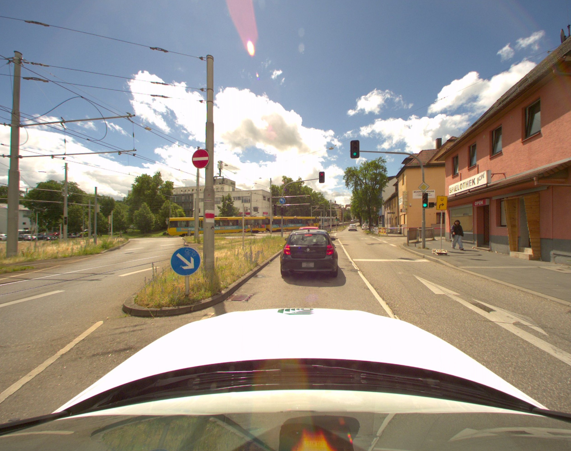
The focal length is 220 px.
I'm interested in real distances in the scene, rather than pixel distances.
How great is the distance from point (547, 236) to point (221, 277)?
11329 mm

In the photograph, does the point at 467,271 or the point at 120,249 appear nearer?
the point at 467,271

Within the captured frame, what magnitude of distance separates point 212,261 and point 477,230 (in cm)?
1410

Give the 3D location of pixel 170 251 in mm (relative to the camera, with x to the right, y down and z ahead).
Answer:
(-7311, 1665, 14278)

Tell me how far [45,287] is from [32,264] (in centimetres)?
603

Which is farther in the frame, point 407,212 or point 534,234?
point 407,212

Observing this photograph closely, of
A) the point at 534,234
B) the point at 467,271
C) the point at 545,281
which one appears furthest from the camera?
the point at 534,234

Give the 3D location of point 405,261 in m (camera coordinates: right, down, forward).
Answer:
(4.92, 1.47, 8.86)

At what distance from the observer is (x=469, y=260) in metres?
8.16

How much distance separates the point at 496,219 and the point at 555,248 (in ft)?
11.3

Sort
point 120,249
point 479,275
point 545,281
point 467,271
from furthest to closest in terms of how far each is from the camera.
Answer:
point 120,249 > point 467,271 > point 479,275 > point 545,281

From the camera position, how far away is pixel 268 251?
1097 cm

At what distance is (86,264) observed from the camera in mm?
9889

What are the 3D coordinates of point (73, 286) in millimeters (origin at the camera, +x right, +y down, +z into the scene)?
(-5697, 1624, 6131)

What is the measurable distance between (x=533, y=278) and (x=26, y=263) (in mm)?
19077

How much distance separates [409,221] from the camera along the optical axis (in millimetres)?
26925

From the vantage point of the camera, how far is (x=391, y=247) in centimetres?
1405

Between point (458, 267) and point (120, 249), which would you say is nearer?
point (458, 267)

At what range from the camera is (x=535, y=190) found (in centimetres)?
808

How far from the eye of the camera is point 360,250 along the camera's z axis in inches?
523

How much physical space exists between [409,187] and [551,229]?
2095 cm

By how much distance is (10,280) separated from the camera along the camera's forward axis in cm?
711

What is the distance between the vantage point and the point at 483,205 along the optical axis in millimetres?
11894
